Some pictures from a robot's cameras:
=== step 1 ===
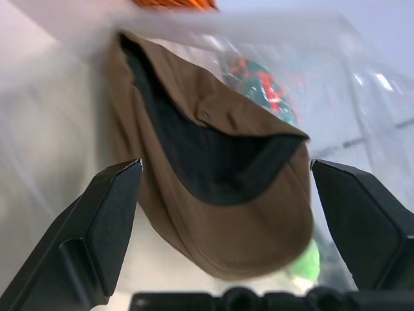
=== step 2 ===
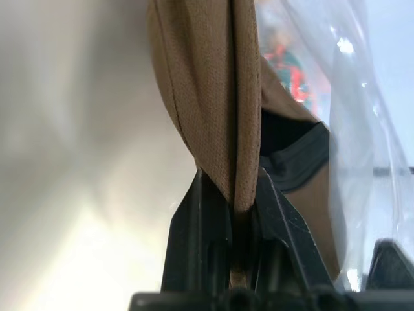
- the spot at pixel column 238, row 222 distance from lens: 7 centimeters
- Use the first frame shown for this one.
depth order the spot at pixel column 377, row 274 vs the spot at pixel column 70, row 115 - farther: The spot at pixel column 70, row 115
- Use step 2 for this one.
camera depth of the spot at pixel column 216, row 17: 7 centimeters
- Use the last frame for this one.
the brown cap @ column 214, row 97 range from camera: 7 centimeters
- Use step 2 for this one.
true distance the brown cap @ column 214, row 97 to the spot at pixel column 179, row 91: 1 centimeter
